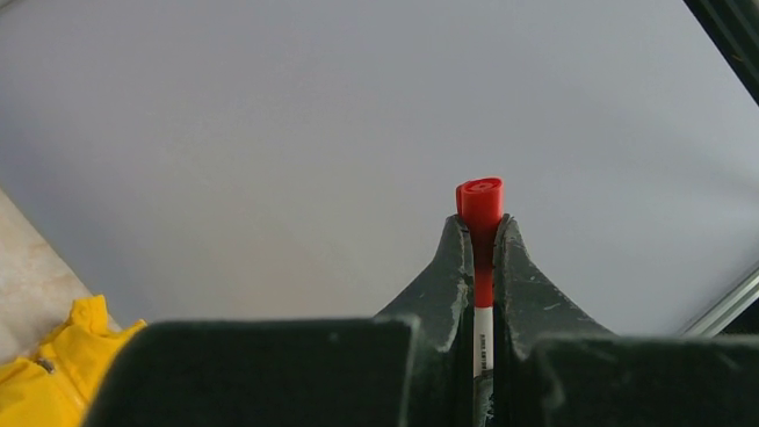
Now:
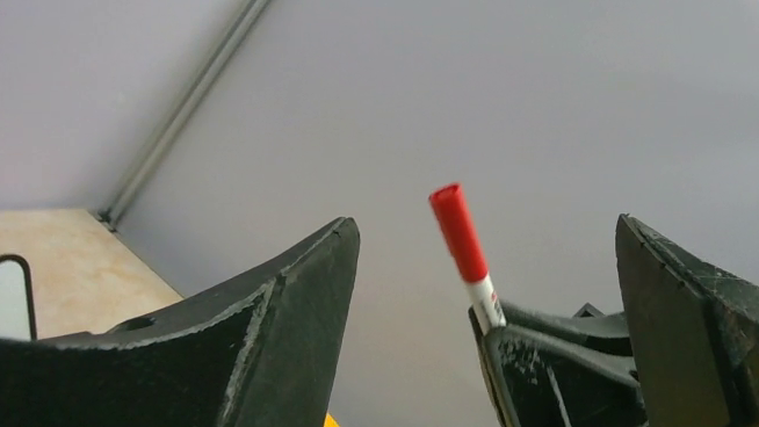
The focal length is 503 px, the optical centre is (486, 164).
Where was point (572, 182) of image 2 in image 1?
[505, 178]
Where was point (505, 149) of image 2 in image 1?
[448, 124]
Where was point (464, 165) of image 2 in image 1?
[400, 128]
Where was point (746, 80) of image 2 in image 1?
[685, 129]
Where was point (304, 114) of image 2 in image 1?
[229, 15]
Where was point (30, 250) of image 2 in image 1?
out of view
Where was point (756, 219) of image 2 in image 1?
[656, 257]
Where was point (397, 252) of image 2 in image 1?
[299, 200]
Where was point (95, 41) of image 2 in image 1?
out of view
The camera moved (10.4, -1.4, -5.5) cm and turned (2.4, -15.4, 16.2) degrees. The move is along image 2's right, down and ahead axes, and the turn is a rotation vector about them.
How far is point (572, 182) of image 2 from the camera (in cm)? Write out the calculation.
Same point in image 1: (505, 178)
Lens distortion: small
Corrected for the turn = (505, 178) rotated by (-2.4, 15.4, -16.2) degrees = (650, 174)
Parallax in x = 650 - 572 = 78 px
Pixels from centre = 650 - 486 = 164 px
Depth = (focal length * move right - pixels from centre * move ahead) / parallax = (503 * 10.4 - 164 * (-5.5)) / 78 = (5231.2 - (-902)) / 78 = 6133.2 / 78 = 78.6 cm
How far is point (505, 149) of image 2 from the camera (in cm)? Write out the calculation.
Same point in image 1: (448, 124)
Lens distortion: small
Corrected for the turn = (448, 124) rotated by (-2.4, 15.4, -16.2) degrees = (576, 138)
Parallax in x = 576 - 505 = 71 px
Pixels from centre = 576 - 486 = 90 px
Depth = (focal length * move right - pixels from centre * move ahead) / parallax = (503 * 10.4 - 90 * (-5.5)) / 71 = (5231.2 - (-495)) / 71 = 5726.2 / 71 = 80.7 cm
